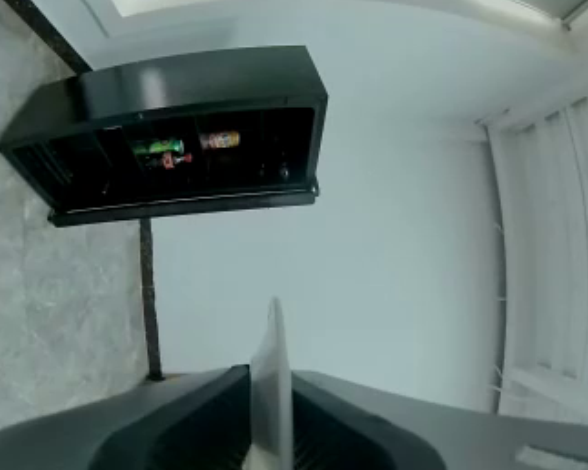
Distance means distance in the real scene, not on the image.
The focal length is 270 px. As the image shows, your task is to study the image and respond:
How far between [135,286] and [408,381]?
2059 mm

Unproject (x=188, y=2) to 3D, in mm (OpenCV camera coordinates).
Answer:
(-359, -833, 764)

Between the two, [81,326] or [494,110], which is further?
[494,110]

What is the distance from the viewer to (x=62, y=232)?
3.083 ft

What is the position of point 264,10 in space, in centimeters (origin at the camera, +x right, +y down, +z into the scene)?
(-9.3, -83.8, 85.3)

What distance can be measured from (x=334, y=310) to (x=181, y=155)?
1379mm

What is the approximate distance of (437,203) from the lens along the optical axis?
1913 mm

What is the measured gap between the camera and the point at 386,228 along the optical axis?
1.86 metres

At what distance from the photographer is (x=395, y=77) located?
1359 mm

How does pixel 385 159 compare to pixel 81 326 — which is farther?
pixel 385 159

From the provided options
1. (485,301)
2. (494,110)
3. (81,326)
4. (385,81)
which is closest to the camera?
(81,326)

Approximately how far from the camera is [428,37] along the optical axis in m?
1.04

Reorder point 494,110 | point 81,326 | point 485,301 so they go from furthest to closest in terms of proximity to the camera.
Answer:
point 485,301, point 494,110, point 81,326

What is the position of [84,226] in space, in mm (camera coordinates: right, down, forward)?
(-1000, -40, 1109)

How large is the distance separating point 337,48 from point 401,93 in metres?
0.61

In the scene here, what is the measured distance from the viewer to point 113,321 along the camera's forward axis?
1324mm

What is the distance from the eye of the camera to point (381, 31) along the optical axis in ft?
3.32

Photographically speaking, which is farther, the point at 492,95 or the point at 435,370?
the point at 435,370

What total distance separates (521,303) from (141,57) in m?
2.94

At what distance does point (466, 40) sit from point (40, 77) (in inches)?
73.05

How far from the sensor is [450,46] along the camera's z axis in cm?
109.3

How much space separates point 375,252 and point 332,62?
1.20 meters

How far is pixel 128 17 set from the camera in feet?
2.46
